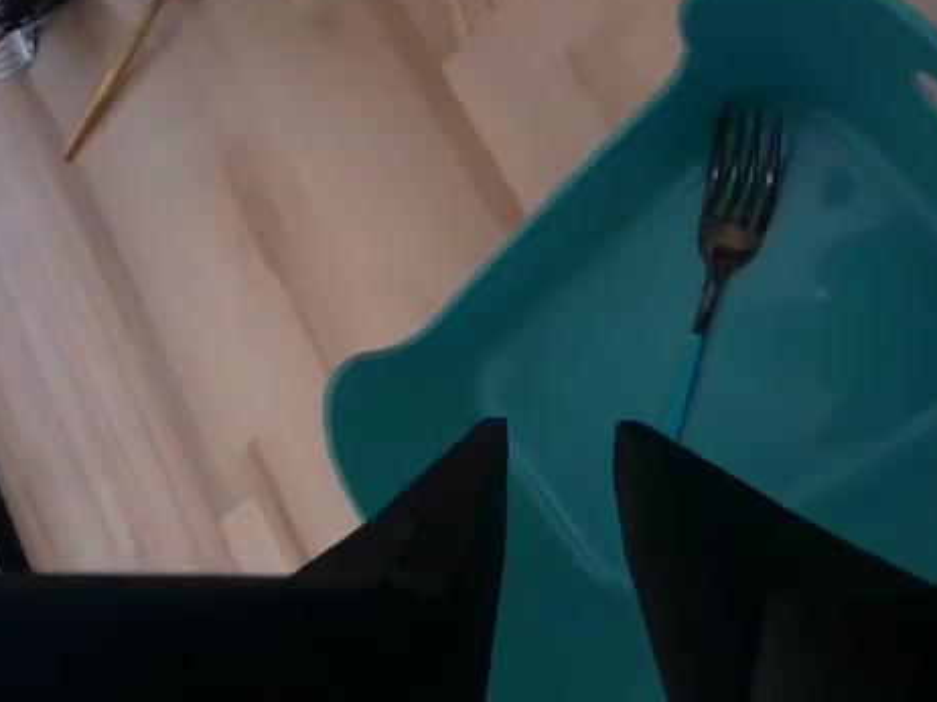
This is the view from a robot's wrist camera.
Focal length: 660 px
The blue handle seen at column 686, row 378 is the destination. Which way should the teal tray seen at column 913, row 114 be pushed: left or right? Left
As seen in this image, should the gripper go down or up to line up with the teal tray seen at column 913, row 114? Up
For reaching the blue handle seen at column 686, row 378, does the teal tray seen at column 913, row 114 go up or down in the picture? Down
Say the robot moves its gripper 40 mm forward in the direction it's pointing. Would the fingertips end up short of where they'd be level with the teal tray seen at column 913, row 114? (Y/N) Y
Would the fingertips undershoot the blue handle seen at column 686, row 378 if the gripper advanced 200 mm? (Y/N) N
